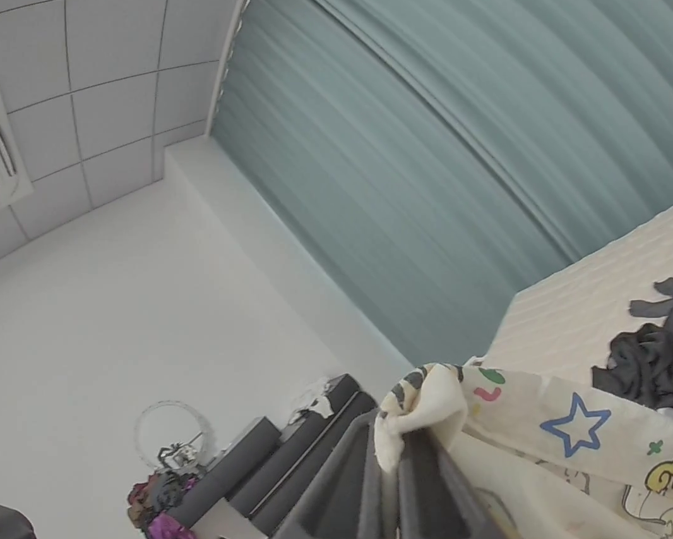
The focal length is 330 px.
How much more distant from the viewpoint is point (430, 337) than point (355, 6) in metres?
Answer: 0.89
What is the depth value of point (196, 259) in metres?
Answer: 2.64
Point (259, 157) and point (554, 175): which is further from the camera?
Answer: point (259, 157)
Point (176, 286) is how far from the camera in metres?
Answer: 2.49
